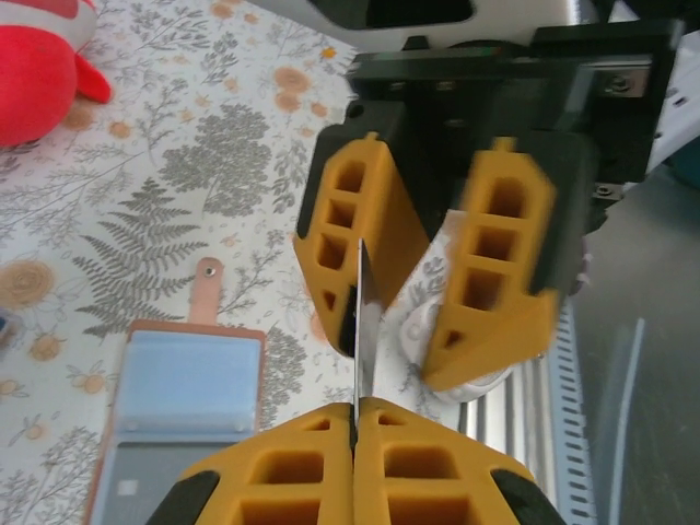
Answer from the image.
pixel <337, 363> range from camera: 369 mm
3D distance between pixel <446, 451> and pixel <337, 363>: 306 mm
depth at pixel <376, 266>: 131 mm
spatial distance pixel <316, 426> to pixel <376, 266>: 60 mm
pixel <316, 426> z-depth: 81 mm
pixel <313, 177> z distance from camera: 136 mm
